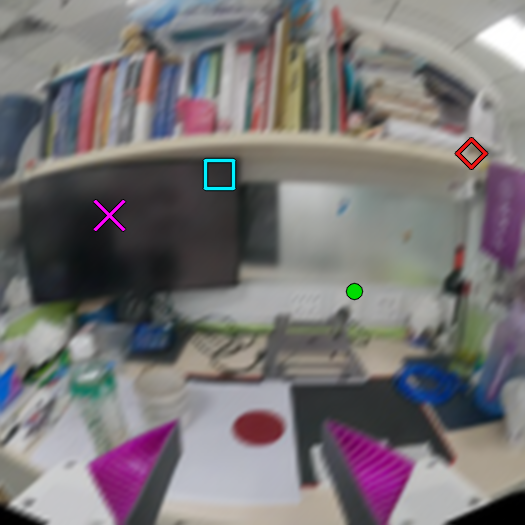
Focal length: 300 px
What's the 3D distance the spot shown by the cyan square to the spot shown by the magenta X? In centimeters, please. 27.7 centimetres.
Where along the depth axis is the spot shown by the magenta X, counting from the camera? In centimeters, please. 63.8 centimetres.
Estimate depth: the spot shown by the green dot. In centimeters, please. 79.5 centimetres.
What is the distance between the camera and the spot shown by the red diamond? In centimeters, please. 47.7 centimetres.
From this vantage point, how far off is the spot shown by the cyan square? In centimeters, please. 69.0 centimetres.
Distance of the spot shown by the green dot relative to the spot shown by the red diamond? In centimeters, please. 48.4 centimetres.
